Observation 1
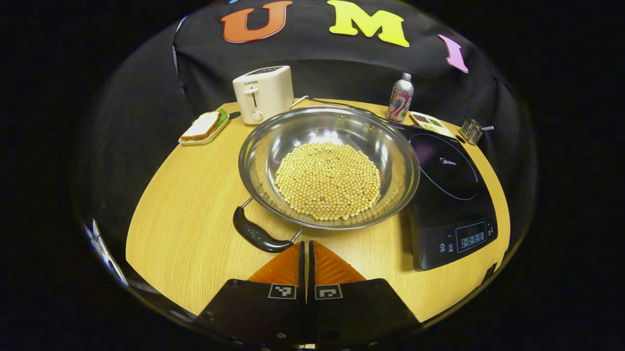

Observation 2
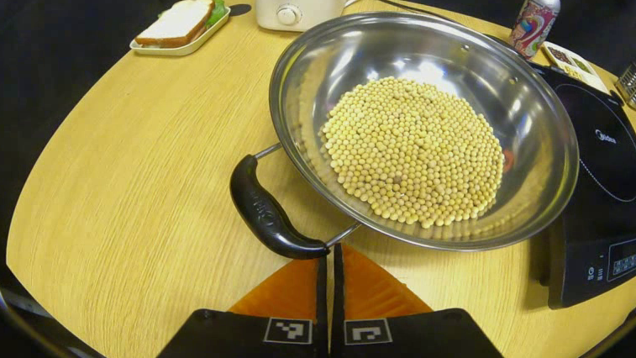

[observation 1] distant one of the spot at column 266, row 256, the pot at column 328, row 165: pot at column 328, row 165
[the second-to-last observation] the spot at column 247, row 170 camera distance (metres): 0.192
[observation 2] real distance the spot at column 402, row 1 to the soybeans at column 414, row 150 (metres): 0.411
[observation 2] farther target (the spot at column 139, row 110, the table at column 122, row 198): spot at column 139, row 110
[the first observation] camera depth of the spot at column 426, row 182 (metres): 0.196
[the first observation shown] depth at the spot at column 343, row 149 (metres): 0.283
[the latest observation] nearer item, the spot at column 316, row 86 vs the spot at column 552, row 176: spot at column 552, row 176
